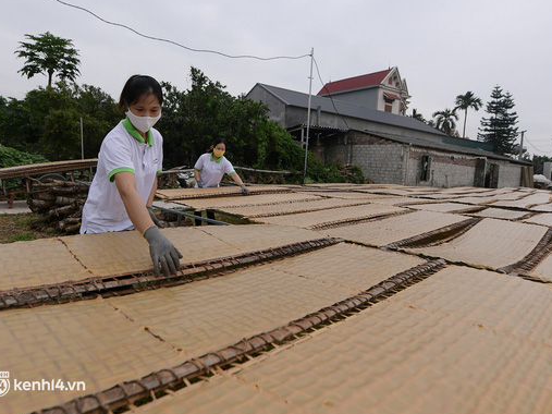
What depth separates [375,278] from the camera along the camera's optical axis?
1.16 m

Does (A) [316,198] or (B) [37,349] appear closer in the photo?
(B) [37,349]

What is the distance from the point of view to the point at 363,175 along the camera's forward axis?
540 inches

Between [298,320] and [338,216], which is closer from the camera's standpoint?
[298,320]

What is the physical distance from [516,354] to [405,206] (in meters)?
2.76

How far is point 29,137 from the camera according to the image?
13.7 m

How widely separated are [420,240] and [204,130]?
939 cm

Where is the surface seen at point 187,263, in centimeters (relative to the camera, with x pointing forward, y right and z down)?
(117, -33, 21)

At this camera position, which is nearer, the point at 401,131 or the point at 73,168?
the point at 73,168

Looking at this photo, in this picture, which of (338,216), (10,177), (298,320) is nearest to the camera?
(298,320)

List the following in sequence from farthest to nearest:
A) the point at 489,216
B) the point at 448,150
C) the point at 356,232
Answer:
the point at 448,150, the point at 489,216, the point at 356,232

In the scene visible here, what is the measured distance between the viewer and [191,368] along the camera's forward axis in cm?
61

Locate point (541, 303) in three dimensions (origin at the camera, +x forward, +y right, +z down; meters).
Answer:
(1.01, 0.86, 0.31)

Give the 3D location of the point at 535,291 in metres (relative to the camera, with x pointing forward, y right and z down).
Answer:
(1.11, 0.92, 0.30)

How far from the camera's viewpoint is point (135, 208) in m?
1.19

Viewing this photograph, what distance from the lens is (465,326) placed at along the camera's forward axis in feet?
2.74

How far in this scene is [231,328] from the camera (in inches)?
31.0

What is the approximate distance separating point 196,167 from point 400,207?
2.52 metres

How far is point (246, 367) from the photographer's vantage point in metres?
0.63

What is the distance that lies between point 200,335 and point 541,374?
29.3 inches

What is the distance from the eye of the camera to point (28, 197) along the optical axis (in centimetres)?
549

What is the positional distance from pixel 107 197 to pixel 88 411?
128 cm

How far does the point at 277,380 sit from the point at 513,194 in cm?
811
